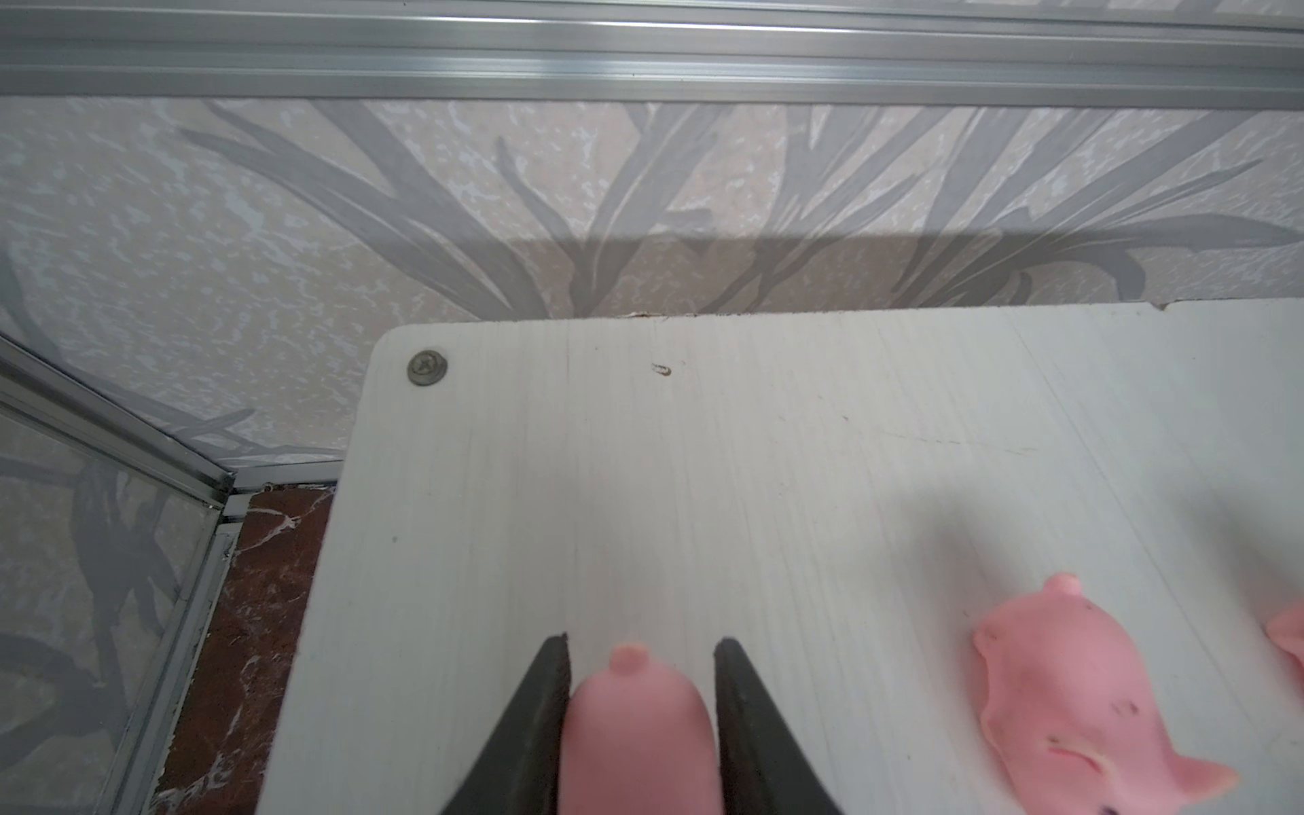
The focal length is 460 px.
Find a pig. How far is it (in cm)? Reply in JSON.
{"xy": [1070, 722], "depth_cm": 9.4}
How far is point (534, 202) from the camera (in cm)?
29.4
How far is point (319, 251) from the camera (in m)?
0.304
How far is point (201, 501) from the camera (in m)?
0.491
